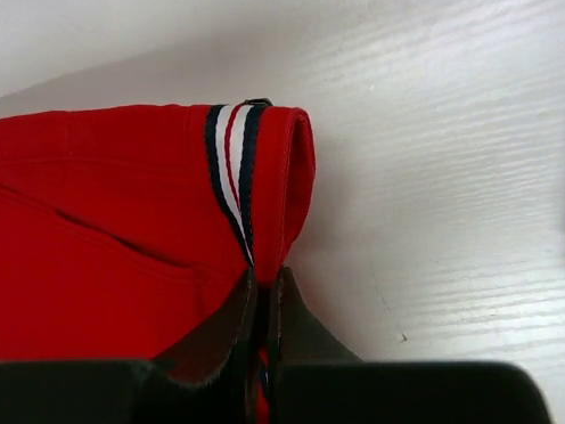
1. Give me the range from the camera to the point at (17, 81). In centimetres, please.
Roughly 21.5 centimetres.
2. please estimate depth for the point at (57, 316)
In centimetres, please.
Roughly 21.4 centimetres.
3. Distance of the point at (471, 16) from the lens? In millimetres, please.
Roughly 163 millimetres.
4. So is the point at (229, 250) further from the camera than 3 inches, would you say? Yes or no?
Yes.
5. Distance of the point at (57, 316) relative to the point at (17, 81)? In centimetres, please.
Roughly 11.4 centimetres.
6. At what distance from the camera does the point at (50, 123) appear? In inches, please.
Roughly 7.3 inches.
